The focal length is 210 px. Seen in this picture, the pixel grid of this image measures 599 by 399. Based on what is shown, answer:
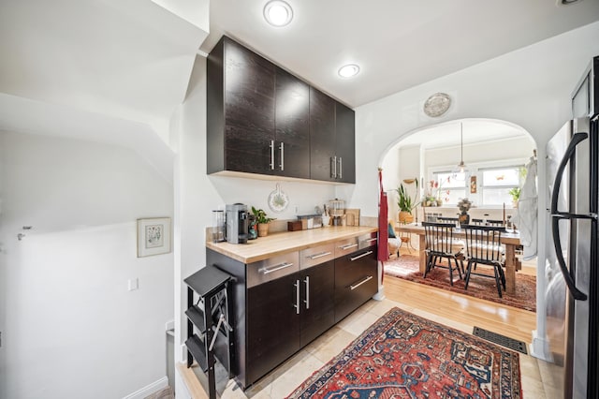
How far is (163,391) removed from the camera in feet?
7.58

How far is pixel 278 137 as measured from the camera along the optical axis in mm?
1909

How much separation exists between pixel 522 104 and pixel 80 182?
3.92 meters

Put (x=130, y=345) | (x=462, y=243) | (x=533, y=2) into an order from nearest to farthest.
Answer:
(x=533, y=2) → (x=130, y=345) → (x=462, y=243)

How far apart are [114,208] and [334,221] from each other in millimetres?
2445

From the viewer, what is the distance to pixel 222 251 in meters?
1.55

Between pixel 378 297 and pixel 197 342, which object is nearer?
pixel 197 342

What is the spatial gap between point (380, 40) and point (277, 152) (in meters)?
1.20

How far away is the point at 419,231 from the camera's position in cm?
354

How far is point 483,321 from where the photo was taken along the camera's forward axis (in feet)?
7.19

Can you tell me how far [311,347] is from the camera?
1832 millimetres

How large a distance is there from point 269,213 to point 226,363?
132 centimetres

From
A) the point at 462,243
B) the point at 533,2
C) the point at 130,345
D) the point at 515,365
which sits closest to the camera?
the point at 533,2

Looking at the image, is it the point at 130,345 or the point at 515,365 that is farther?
the point at 130,345

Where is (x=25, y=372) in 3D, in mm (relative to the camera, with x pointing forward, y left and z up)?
(1657, 2168, -1367)

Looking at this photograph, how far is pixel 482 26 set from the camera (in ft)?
5.06

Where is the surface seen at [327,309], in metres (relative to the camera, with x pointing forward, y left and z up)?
(1.90, -0.25, -1.00)

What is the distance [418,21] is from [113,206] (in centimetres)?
302

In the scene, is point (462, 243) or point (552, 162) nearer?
point (552, 162)

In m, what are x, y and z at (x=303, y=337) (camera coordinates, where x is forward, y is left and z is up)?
(1.70, -0.03, -1.12)

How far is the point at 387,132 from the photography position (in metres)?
2.58

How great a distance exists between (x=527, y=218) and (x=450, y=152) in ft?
13.9

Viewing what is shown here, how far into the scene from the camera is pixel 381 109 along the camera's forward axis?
8.67 ft
